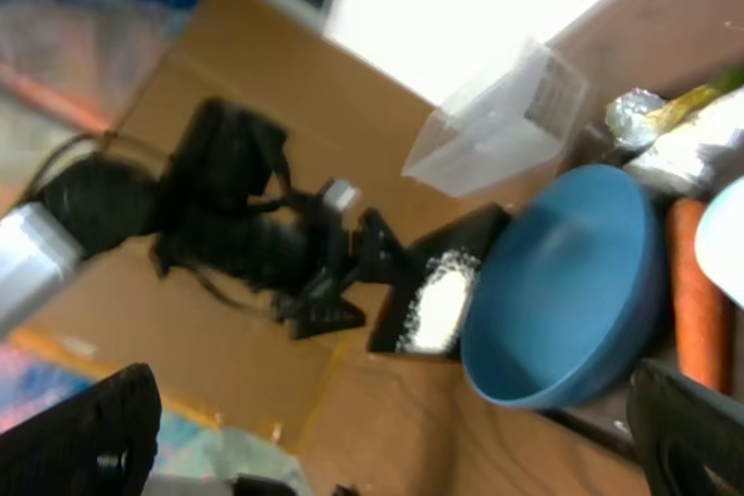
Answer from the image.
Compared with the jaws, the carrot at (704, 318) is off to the right.
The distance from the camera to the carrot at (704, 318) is 10.4 in.
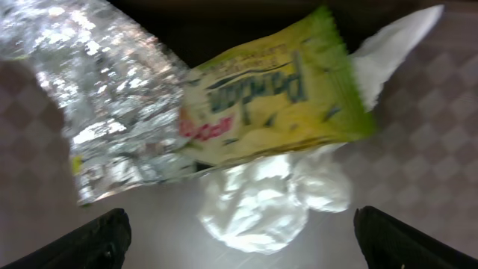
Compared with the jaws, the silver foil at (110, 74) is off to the left.
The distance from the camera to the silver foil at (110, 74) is 4.0 in.
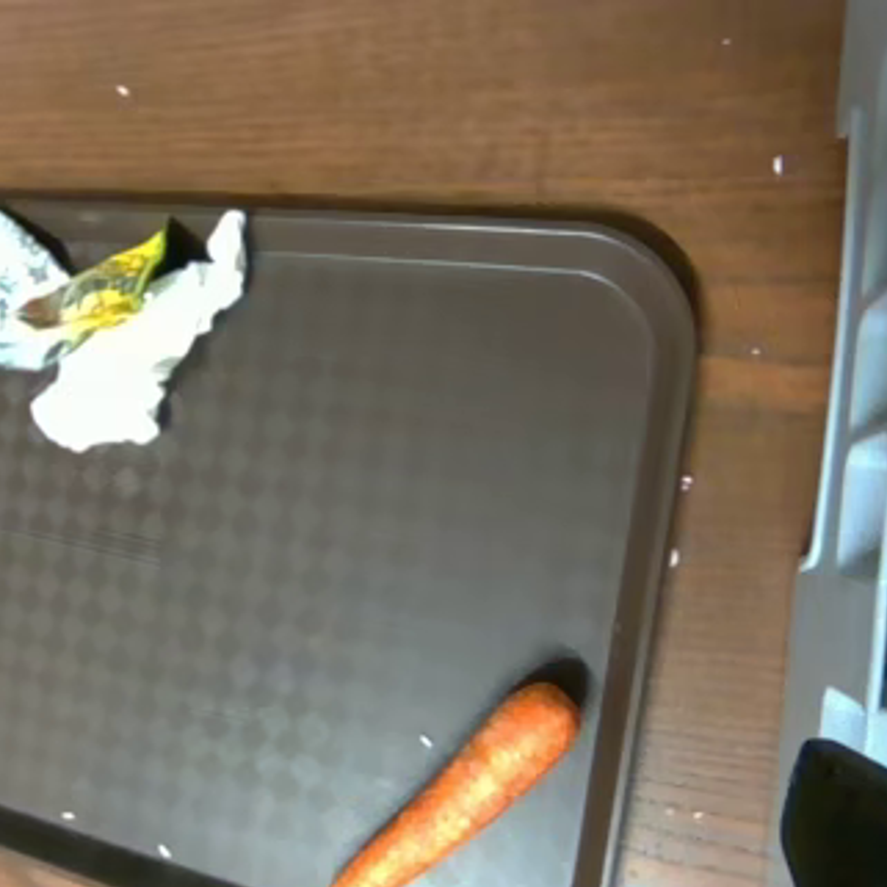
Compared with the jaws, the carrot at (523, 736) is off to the right.
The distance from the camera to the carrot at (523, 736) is 12.5 in.
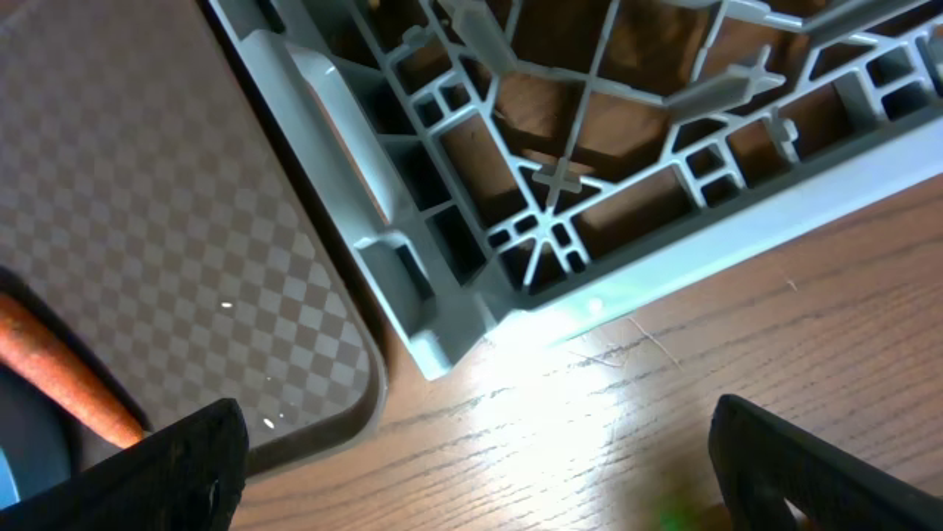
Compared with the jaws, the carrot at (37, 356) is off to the left.
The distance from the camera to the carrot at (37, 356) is 10.9 in.
